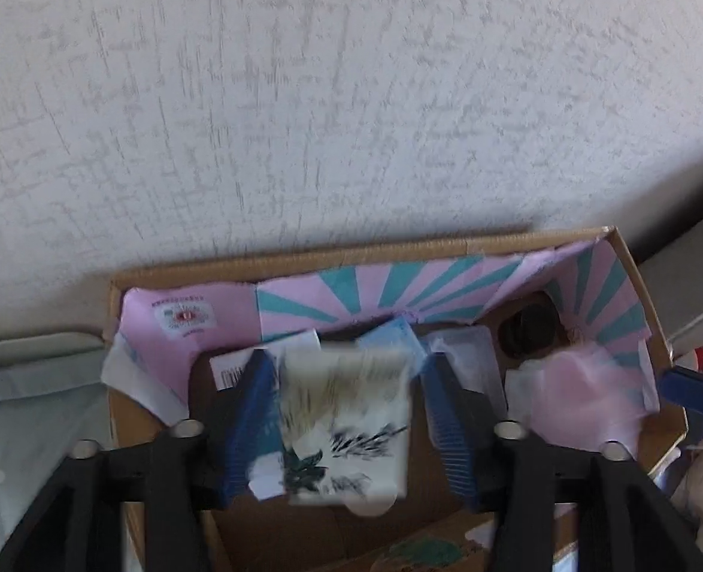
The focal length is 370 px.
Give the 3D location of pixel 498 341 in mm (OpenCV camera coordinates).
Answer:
(115, 44, 272)

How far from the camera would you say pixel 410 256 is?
0.179 metres

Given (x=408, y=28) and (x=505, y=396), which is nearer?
(x=408, y=28)

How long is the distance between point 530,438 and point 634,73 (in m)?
0.164

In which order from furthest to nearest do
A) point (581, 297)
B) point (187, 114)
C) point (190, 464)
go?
point (581, 297)
point (187, 114)
point (190, 464)

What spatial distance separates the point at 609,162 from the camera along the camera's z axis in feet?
0.584

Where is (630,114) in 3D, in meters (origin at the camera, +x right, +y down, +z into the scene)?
(0.149, -0.090, 0.140)

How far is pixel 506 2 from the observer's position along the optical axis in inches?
3.10

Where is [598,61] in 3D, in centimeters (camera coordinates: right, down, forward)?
(10.0, -9.0, 10.4)

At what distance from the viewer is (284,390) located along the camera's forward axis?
109mm

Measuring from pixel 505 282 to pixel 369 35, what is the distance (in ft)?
0.626

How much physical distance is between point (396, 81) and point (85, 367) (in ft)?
0.793

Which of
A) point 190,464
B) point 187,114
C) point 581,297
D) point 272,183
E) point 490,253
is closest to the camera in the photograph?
point 190,464

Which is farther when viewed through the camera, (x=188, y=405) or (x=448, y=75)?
(x=188, y=405)

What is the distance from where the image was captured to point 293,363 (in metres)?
0.110

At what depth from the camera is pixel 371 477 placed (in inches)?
4.03

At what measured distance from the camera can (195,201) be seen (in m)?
0.128

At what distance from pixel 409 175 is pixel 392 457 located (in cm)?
10.9

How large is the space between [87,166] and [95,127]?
0.017 meters

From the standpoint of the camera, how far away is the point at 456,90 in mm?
111

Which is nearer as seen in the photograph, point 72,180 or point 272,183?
point 72,180

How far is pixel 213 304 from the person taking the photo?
0.550 feet

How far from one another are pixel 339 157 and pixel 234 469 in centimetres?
10.7
